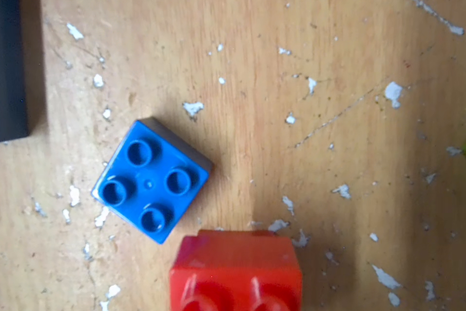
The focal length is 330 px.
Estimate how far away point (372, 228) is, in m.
0.136
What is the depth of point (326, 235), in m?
0.137
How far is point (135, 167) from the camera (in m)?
0.111
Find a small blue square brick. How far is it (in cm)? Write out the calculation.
Location: (154, 177)
Edges: (115, 152), (189, 204)
Apparent span = √((189 − 115)² + (204 − 152)²) = 90 px
Physical span ≈ 3.1 cm
Depth = focal length × physical span ÷ apparent span = 330 × 3.1 ÷ 90 = 11.4 cm
